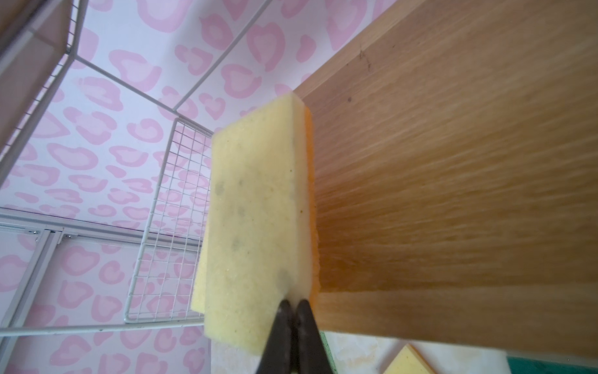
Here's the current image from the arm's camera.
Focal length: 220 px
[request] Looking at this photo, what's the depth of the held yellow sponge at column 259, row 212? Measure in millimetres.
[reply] 102
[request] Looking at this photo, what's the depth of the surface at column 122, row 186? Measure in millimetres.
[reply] 494
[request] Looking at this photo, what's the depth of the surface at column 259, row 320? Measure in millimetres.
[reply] 93
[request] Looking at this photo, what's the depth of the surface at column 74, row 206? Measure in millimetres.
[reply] 509
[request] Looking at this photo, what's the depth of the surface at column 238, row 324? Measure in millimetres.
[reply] 100
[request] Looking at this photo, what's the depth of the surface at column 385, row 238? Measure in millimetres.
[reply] 113
